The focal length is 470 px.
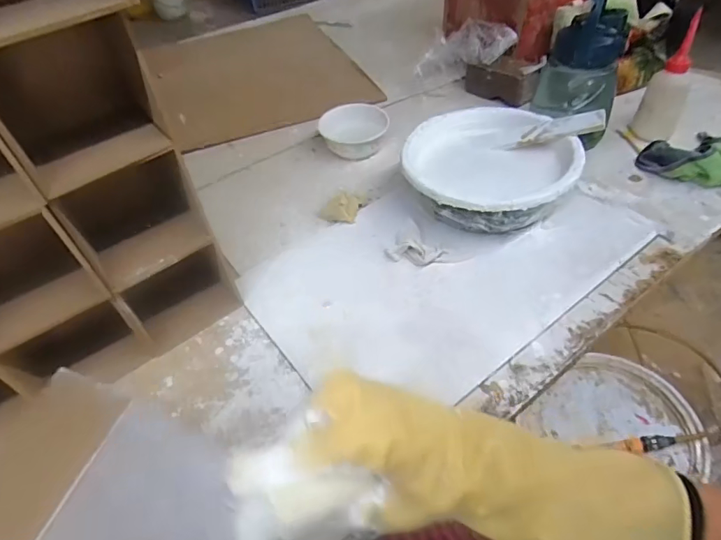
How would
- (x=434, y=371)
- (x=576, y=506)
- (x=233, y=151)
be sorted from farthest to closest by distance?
1. (x=233, y=151)
2. (x=434, y=371)
3. (x=576, y=506)

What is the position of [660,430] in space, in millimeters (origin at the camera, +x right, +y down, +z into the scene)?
(510, 274, 795)

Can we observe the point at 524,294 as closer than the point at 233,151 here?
Yes

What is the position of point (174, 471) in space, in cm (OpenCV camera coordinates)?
(-9.6, 10.4, 24.0)

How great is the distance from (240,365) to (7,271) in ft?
0.807

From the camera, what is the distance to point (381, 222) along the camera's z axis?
63.4 cm

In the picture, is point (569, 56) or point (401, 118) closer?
point (569, 56)

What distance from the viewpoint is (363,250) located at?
1.967 ft

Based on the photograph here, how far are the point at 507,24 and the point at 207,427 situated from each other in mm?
837

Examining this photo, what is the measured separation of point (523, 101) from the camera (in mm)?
820

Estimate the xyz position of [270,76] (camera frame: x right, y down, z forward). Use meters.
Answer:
(-0.194, -0.419, 1.011)

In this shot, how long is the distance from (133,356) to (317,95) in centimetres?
65.6

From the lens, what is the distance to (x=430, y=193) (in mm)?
563

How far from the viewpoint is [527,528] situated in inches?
10.98

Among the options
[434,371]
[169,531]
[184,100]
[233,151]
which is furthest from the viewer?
[184,100]

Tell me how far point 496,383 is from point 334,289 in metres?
0.210

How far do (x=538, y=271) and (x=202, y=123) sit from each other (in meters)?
0.694

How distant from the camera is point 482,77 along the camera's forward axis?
857 millimetres

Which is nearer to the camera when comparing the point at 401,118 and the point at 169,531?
the point at 169,531

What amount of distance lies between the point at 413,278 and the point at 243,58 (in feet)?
2.491

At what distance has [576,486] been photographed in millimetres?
277

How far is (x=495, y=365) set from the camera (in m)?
0.477

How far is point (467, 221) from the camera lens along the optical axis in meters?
0.574
